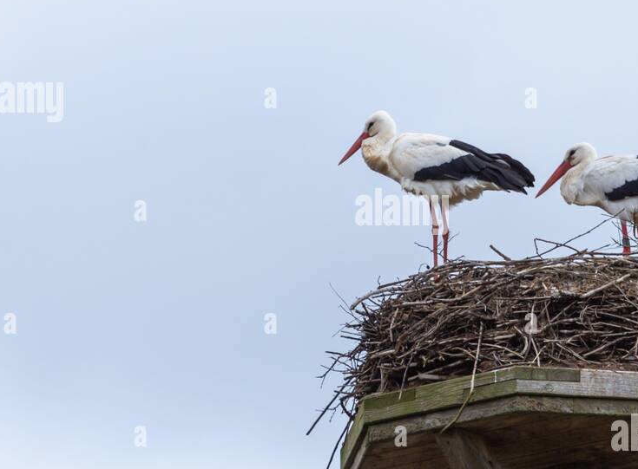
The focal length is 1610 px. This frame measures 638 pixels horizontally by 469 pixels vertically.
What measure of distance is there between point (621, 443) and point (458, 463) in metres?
0.76

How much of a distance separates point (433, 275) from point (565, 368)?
4.79ft

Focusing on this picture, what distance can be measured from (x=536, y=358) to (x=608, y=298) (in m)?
0.63

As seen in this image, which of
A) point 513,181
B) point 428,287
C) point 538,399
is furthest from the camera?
point 513,181

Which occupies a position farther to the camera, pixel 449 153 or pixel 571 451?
pixel 449 153

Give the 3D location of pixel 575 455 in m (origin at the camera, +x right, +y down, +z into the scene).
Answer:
(1.25, 1.08, 7.82)

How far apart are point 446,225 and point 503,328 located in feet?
12.7

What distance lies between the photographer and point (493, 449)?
7.62 metres

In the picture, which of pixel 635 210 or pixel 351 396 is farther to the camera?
pixel 635 210

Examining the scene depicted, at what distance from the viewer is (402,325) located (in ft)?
27.2

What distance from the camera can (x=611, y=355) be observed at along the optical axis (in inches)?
298

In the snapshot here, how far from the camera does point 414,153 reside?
11612mm

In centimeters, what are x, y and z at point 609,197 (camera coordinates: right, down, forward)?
(207, -27, 1141)

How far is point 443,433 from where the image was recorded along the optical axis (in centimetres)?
741

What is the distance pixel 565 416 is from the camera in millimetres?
7155

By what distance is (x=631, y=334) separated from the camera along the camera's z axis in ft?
24.9

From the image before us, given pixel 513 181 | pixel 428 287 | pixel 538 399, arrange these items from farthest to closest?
pixel 513 181, pixel 428 287, pixel 538 399

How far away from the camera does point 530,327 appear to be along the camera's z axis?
7.71 metres

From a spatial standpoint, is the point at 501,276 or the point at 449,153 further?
the point at 449,153

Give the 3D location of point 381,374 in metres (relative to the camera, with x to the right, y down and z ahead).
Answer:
(0.32, 0.71, 8.12)

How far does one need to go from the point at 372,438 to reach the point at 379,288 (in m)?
1.29

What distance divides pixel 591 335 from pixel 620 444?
554 mm

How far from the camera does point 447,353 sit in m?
7.81
